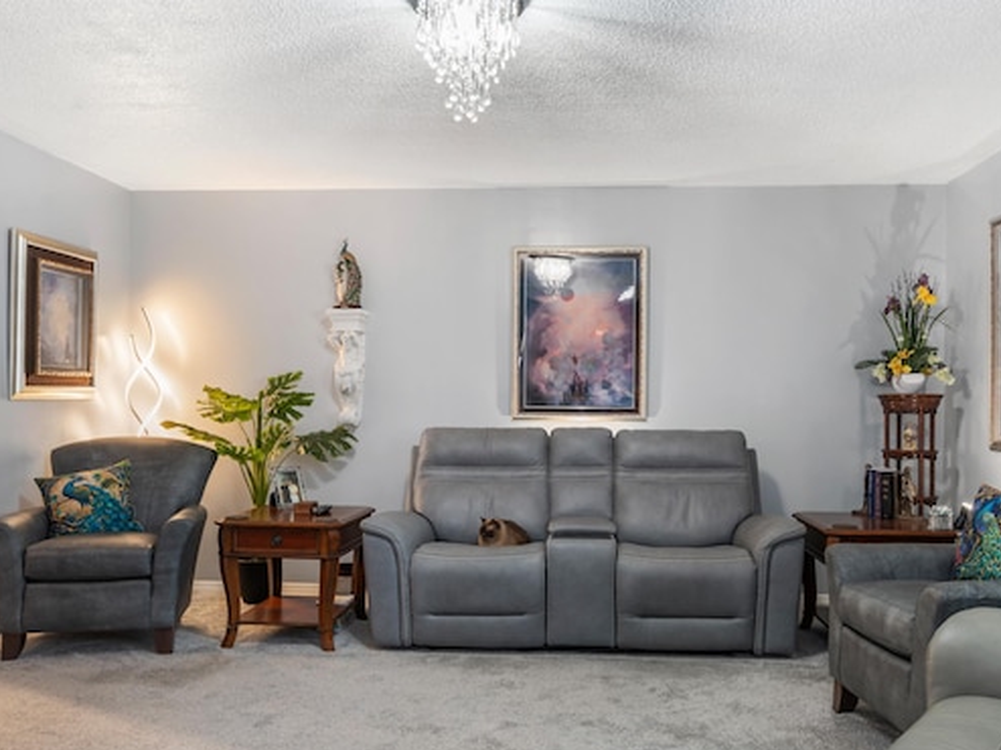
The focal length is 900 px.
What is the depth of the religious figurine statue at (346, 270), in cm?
501.2
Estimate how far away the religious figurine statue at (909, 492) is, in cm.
446.9
